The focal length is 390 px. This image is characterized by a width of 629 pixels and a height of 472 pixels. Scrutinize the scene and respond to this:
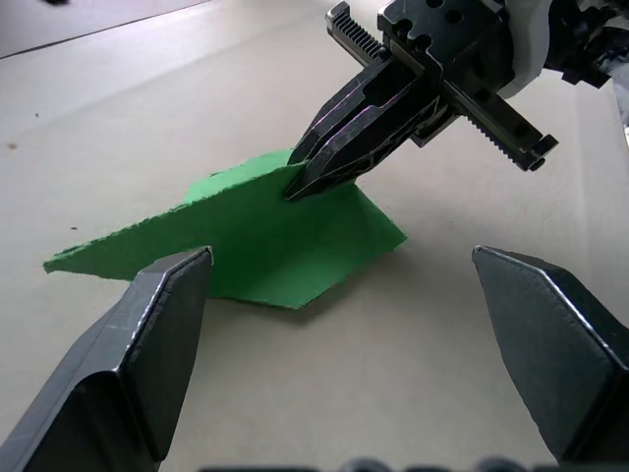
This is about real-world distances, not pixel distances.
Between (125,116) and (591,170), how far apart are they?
1.114 ft

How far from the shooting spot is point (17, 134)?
0.192 m

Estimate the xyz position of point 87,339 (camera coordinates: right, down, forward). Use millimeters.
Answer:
(-36, 17, 62)

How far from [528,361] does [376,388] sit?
8.6 cm

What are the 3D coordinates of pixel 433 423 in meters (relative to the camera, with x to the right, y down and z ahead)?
(0.048, 0.075, 0.153)

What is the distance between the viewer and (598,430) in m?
0.062

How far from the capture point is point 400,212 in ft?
0.729

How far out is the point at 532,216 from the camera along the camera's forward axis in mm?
250

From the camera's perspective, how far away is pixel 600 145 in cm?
33.8

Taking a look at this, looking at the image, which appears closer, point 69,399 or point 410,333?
point 69,399

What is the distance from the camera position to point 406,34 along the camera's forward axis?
0.484 ft

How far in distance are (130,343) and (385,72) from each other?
0.149 metres

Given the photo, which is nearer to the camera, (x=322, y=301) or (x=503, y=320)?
(x=503, y=320)

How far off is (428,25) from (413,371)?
0.138 m

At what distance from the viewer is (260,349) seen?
15.4cm

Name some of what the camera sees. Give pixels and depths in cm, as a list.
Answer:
- paper airplane [265,237]: 17.8 cm

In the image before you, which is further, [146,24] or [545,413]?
[146,24]

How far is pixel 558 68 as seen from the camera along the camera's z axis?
16.6 centimetres
